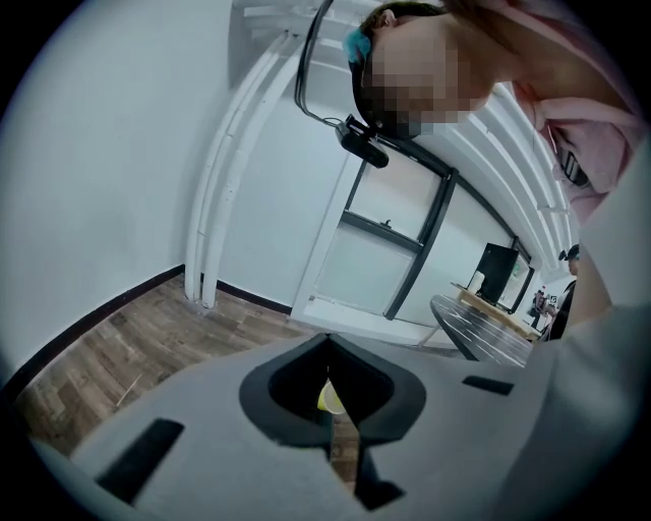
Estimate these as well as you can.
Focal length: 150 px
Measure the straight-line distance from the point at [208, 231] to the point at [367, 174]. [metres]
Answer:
Looks like 1.273 metres.
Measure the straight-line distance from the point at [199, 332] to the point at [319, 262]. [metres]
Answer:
Looks like 0.870 metres.
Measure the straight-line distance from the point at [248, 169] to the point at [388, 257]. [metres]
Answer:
Looks like 1.344 metres.
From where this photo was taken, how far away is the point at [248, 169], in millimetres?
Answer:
Estimated at 863 millimetres.
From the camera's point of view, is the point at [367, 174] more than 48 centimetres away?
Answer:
yes
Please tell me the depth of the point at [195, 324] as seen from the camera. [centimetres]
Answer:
Looks like 72.0 centimetres.
